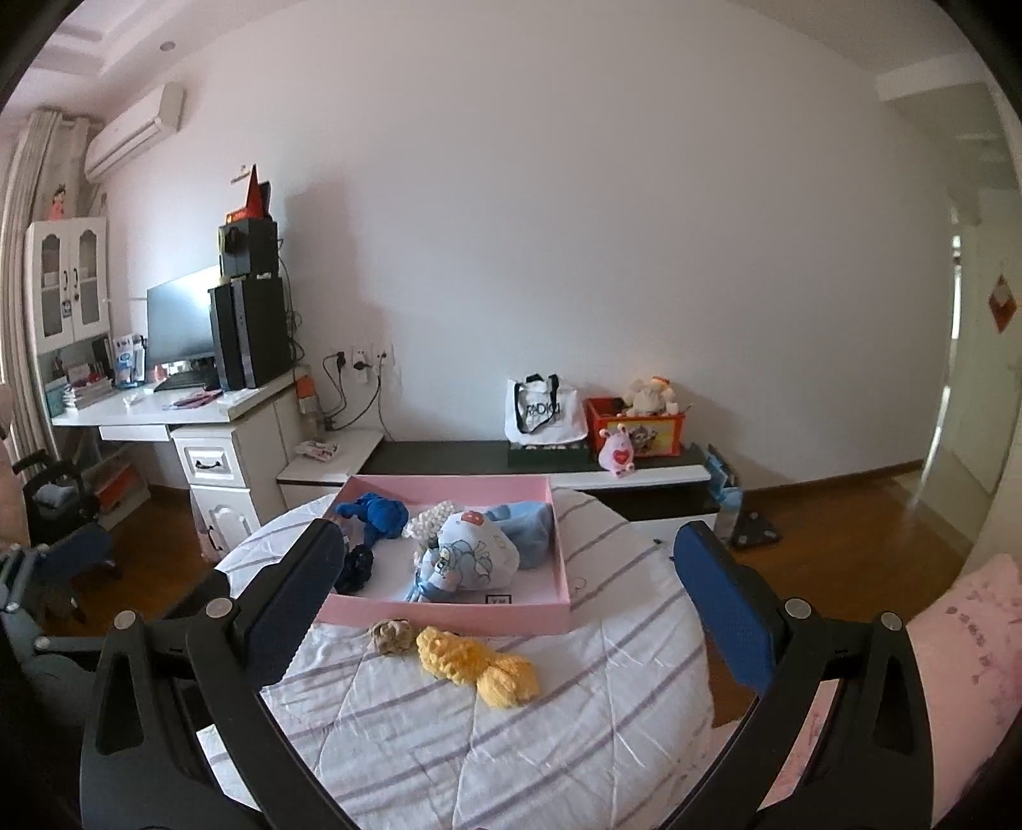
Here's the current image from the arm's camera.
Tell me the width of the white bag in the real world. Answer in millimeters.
roughly 295 millimeters
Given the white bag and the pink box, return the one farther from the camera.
The white bag is further.
